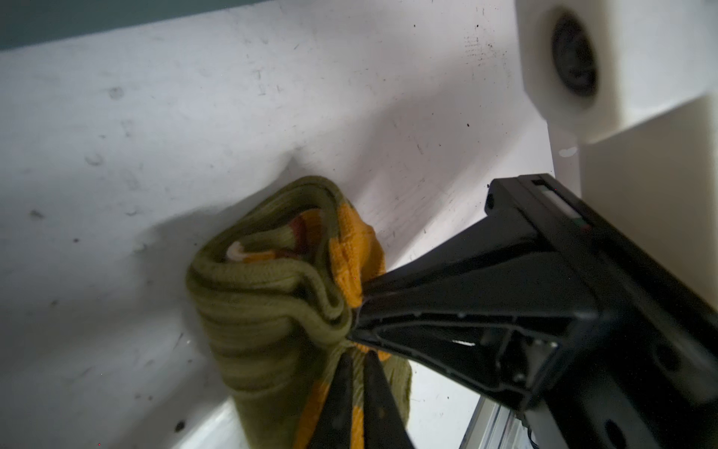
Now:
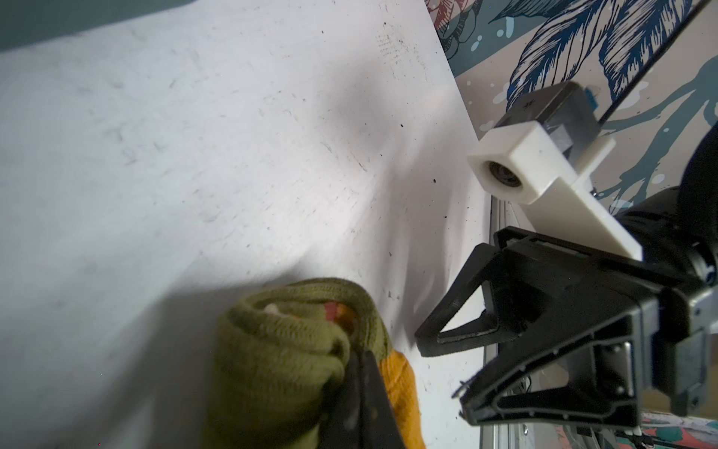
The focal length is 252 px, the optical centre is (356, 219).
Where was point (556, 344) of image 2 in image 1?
moved
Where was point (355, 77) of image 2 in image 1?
[434, 70]
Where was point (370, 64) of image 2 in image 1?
[451, 62]
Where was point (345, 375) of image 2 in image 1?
moved
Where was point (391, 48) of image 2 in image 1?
[477, 51]
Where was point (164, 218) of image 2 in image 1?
[273, 136]
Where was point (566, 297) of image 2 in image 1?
moved
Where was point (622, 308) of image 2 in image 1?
moved
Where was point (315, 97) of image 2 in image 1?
[394, 79]
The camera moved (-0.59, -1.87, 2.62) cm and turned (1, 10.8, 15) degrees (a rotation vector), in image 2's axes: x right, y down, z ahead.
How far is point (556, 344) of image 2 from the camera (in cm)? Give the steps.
Same point in image 1: it moved, so can't triangulate
Estimated depth: about 10.5 cm
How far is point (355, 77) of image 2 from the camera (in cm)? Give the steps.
Same point in image 1: (434, 70)
Lens distortion: small, but non-square pixels can throw off triangulation
Estimated depth: about 18.2 cm
